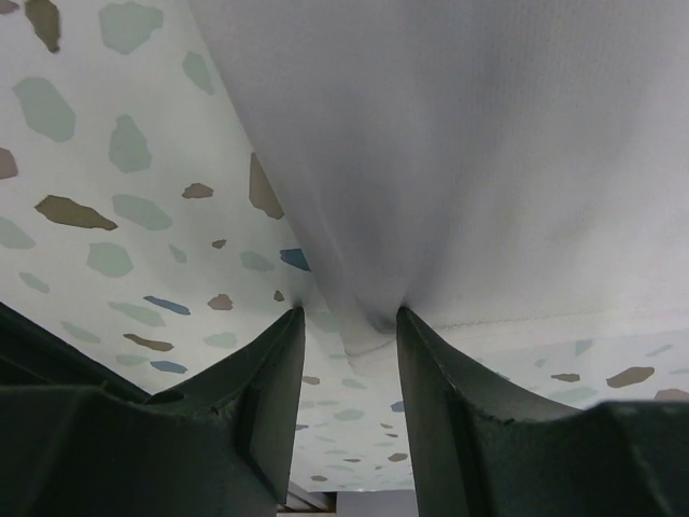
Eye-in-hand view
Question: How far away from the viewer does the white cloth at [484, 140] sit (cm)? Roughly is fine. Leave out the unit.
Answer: 9

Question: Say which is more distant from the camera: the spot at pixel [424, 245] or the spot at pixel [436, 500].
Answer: spot at pixel [424, 245]

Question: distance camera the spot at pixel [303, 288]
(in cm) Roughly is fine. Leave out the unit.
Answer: 14

